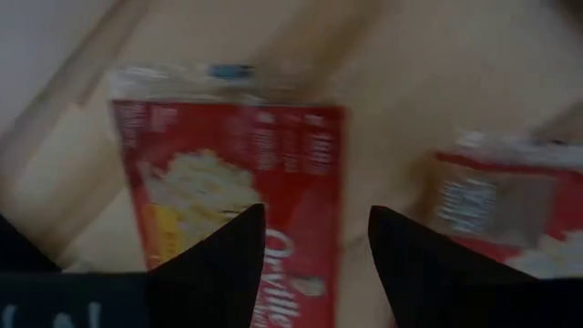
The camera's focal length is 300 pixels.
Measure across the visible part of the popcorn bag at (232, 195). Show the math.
Real size ≈ 9.2 cm
Edge pixels: (131, 192), (339, 199)
Size in the image = √((339 - 131)² + (199 - 192)²) = 208 px
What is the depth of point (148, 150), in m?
0.123
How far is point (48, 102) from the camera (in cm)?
13.9
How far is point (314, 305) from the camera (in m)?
0.139
